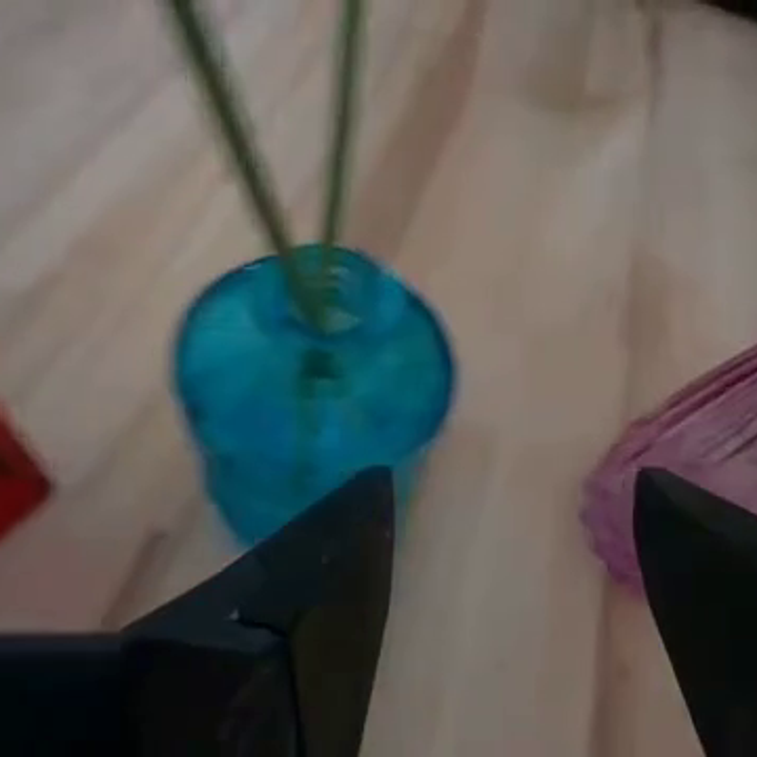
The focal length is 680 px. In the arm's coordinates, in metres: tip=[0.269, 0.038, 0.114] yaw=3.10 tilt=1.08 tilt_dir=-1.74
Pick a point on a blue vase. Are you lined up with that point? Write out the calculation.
Blue vase: pixel (316, 400)
Where the gripper would land, going straight down: (402, 714)
Gap right in the picture ≈ -0.037 m
Gap up in the picture ≈ 0.045 m
Picture right, in the arm's axes = (cos(yaw), sin(yaw)) = (cos(3.10), sin(3.10)) = (-0.999, 0.042)
Picture up, in the arm's axes = (-sin(yaw), cos(yaw)) = (-0.042, -0.999)
Move = gap right × picture right + gap up × picture up = -0.037 × (-0.999, 0.042) + 0.045 × (-0.042, -0.999) = (0.035, -0.047) m
Goal = tip + move = (0.269, 0.038) + (0.035, -0.047) = (0.304, -0.009) m
Distance to move = √(0.035² + (-0.047)²) = 0.059 m
Lined up (within 0.02 m)? 0.059 ≥ 0.02, so no
